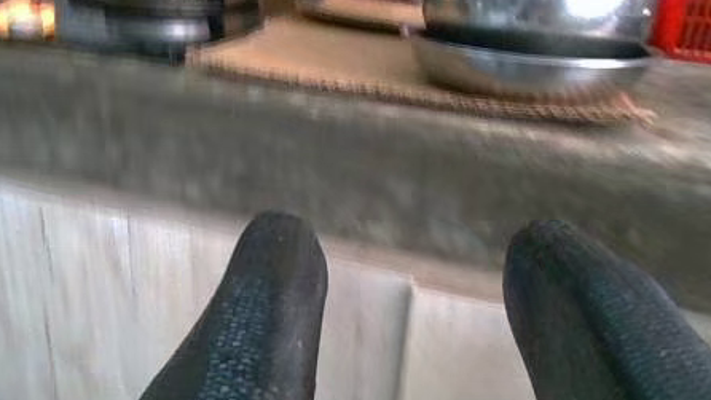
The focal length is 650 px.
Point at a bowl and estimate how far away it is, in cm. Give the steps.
Location: (467, 7)
Edge pixels: (422, 5), (653, 22)
Size in the image = sqrt((653 - 422)**2 + (22 - 5)**2) = 232 px
Physical size ~ 14.6 cm
Depth = focal length * physical size / size in the image = 650 * 14.6 / 232 = 40.9 cm
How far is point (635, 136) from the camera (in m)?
0.374
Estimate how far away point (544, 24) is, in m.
0.386
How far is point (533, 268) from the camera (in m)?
0.093
